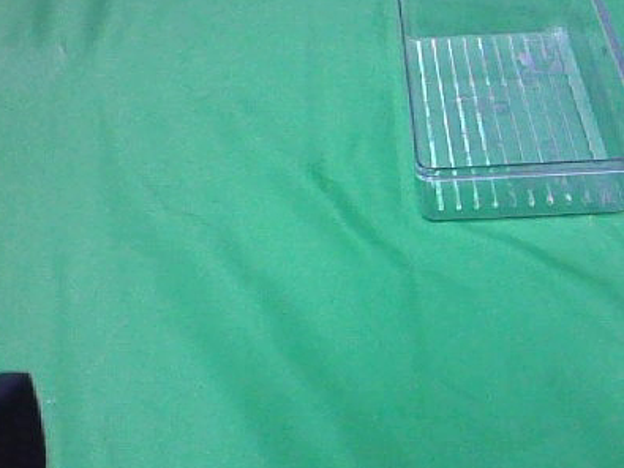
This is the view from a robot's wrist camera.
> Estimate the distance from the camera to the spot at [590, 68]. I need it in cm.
50.9 centimetres.
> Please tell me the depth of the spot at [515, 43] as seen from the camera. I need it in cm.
55.1 centimetres.
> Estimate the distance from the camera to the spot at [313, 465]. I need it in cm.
36.7 centimetres.
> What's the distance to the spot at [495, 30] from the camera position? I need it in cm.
55.9 centimetres.
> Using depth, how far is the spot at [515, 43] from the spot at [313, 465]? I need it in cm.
33.9 centimetres.
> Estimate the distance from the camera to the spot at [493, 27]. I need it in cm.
55.9 centimetres.
